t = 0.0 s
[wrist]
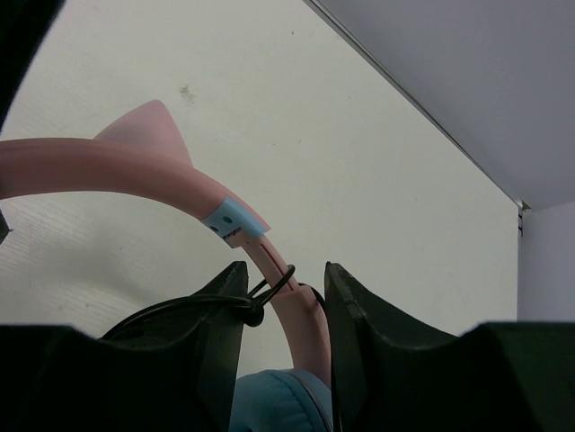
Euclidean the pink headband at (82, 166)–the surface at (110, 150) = 1cm
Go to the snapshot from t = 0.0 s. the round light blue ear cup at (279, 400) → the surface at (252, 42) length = 40cm
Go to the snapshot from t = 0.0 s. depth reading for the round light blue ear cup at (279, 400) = 14cm
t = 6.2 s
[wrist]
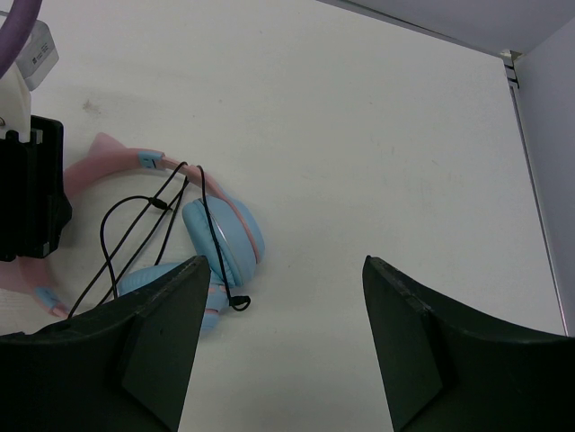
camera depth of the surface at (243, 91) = 44cm
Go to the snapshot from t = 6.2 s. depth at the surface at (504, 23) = 60cm
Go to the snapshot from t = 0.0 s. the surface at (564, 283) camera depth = 62cm
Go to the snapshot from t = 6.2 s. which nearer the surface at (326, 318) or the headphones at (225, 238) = the headphones at (225, 238)
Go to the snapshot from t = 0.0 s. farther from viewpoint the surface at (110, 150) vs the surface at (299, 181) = the surface at (299, 181)
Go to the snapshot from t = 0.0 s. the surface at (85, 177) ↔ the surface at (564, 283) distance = 77cm
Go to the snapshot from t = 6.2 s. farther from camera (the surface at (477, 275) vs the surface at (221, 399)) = the surface at (477, 275)
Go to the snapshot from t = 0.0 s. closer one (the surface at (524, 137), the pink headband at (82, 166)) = the pink headband at (82, 166)
